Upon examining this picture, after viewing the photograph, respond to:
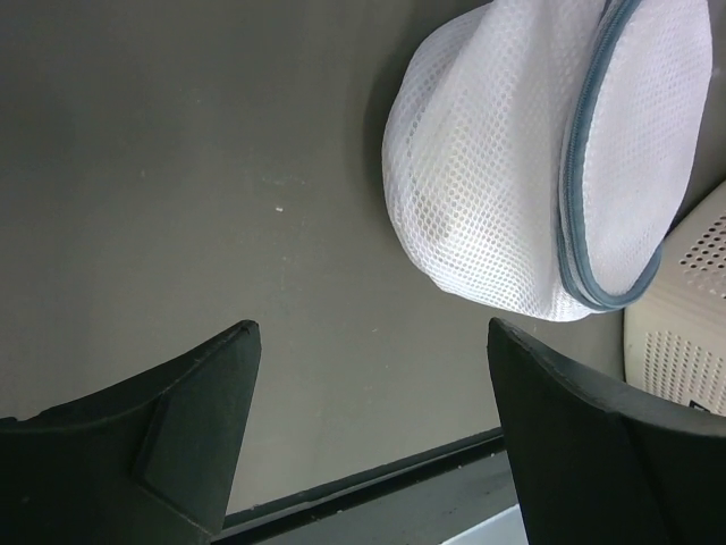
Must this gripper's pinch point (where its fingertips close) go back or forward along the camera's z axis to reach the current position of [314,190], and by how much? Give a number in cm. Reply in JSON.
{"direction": "forward", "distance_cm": 9.6}

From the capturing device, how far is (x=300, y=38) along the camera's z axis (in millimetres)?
208

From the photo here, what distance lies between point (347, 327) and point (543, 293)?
0.417 ft

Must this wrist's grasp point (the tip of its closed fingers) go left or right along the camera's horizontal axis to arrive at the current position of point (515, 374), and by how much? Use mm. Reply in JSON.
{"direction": "right", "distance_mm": 38}

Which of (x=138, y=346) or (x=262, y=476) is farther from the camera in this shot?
(x=262, y=476)

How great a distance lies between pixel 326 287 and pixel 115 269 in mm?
117

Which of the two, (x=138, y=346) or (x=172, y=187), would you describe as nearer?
(x=172, y=187)

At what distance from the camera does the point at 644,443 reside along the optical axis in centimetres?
6.2

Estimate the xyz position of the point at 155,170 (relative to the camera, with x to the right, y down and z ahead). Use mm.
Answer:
(-96, -46, 199)

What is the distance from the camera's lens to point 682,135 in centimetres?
23.3

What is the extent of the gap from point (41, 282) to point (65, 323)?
0.023m

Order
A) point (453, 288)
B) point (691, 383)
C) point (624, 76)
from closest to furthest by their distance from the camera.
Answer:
point (624, 76) → point (453, 288) → point (691, 383)

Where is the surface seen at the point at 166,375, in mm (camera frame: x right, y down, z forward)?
(-44, 22, 96)

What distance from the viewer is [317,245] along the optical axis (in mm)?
261

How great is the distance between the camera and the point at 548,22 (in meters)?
0.184

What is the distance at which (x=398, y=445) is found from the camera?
1.285 ft

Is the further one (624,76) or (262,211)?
(262,211)

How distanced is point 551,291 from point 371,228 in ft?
0.365

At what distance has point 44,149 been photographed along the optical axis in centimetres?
17.4

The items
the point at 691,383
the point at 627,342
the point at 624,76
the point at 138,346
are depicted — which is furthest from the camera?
the point at 627,342

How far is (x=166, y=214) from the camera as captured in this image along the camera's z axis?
0.209 meters

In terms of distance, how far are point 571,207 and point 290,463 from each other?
0.261 meters

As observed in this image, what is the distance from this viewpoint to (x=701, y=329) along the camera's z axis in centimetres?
44.2

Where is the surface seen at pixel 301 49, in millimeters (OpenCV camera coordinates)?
(-32, -107, 211)

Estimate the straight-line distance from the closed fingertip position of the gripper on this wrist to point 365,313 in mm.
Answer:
155

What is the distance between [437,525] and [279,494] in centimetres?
24.3

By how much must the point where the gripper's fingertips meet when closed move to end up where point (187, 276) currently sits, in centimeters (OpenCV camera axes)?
(-9.4, -1.8, 7.8)
